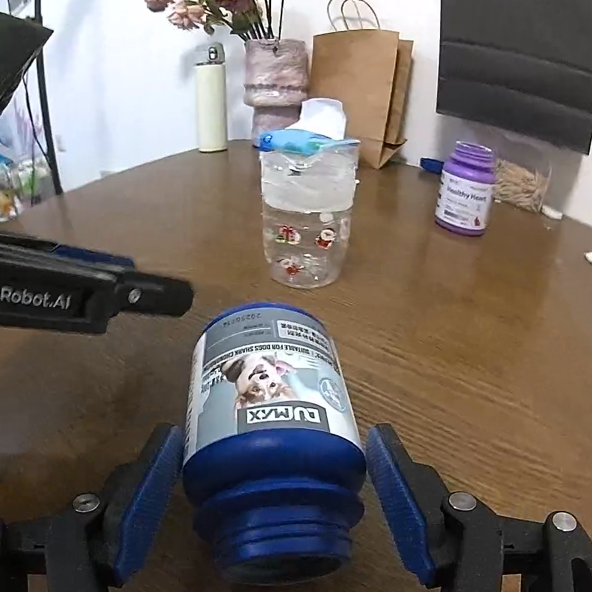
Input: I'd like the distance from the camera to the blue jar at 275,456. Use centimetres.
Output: 9.4 centimetres
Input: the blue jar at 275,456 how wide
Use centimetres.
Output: 5.3 centimetres
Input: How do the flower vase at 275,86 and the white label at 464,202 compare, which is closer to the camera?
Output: The white label
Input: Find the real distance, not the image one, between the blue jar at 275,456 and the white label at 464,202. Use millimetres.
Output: 365 millimetres
